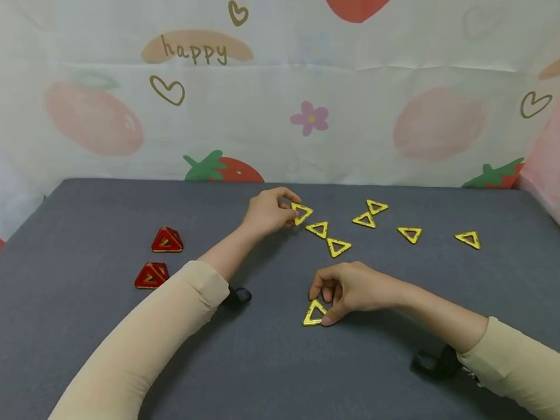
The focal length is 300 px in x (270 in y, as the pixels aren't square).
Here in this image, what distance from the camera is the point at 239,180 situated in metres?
0.654

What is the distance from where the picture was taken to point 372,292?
36.2 centimetres

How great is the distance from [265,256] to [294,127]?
0.268 metres

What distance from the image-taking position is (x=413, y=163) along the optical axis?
1.950 feet

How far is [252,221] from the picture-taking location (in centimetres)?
42.1

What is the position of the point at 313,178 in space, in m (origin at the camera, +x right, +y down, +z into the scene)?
(0.072, -0.076, 0.641)

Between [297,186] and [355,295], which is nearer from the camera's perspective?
[355,295]

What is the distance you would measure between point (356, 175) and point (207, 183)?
323 millimetres

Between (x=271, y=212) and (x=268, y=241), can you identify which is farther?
(x=268, y=241)

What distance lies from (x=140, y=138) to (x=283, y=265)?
379 millimetres

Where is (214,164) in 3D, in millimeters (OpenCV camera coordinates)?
(-132, -102, 619)

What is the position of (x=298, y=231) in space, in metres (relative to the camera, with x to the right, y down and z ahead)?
(0.034, 0.043, 0.551)

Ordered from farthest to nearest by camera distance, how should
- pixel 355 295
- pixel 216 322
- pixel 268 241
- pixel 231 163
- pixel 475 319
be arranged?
pixel 231 163 → pixel 268 241 → pixel 216 322 → pixel 355 295 → pixel 475 319

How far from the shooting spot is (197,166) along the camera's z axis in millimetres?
628

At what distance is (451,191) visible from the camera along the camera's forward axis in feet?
2.089

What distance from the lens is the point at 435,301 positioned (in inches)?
13.09

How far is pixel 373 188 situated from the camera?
2.102ft

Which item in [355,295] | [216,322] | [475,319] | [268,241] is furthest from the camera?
[268,241]

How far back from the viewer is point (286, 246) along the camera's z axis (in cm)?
52.2

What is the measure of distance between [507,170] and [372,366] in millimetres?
525

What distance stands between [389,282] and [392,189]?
0.332 metres

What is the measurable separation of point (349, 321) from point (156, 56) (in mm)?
515

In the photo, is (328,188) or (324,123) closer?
(324,123)
